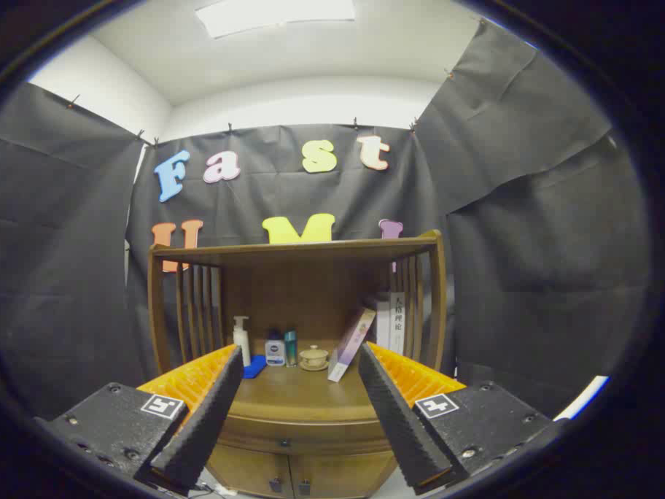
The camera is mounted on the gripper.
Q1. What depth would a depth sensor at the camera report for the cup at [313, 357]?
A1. 0.592 meters.

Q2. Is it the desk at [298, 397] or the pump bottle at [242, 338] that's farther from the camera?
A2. The pump bottle.

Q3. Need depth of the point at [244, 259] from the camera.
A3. 0.482 meters.

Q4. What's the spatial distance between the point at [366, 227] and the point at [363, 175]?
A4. 0.336 meters.

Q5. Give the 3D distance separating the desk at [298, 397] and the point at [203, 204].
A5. 1.109 meters.

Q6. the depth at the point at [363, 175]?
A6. 1.191 meters.

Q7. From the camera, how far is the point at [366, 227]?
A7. 1.131 meters.

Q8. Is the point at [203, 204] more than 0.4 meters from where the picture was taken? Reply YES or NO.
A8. YES.

